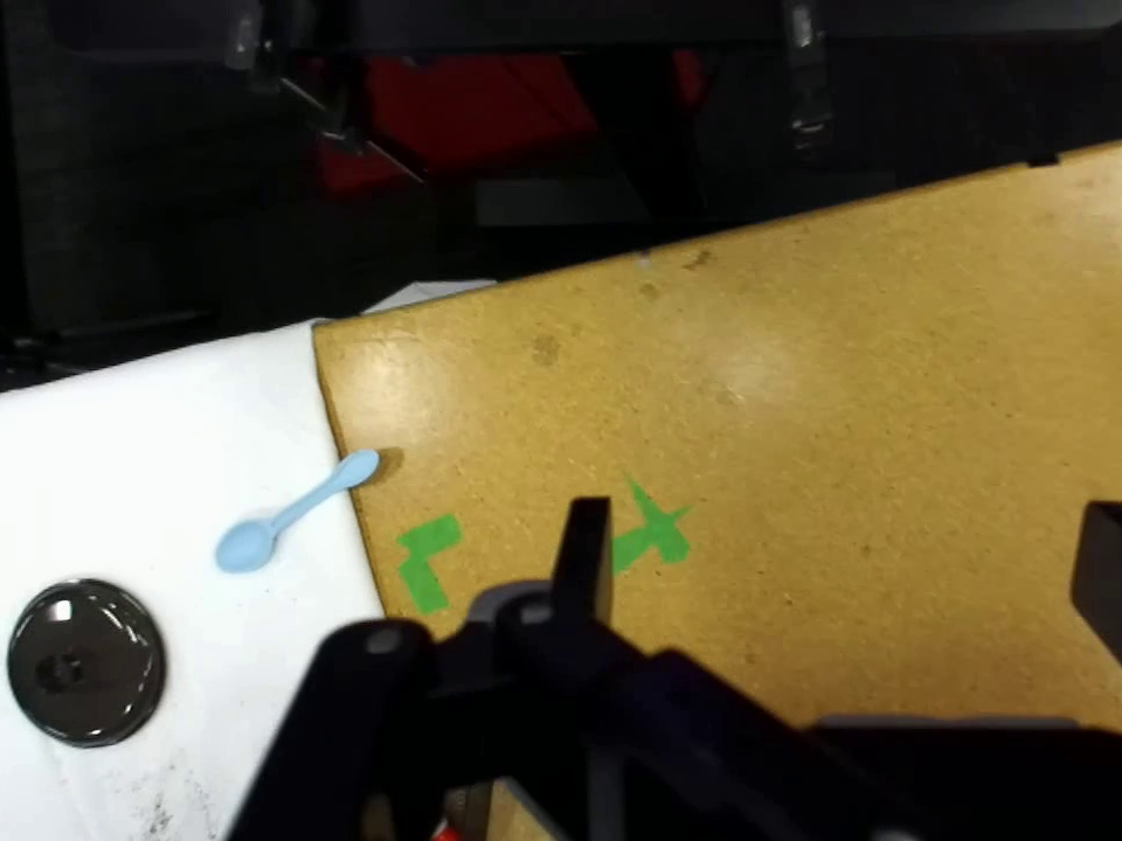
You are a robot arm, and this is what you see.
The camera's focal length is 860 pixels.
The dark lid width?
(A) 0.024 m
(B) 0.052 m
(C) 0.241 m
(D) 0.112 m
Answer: (D) 0.112 m
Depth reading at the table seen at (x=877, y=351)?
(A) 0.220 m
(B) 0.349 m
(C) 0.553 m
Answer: (C) 0.553 m
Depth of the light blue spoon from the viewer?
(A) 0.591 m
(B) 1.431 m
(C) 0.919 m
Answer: (A) 0.591 m
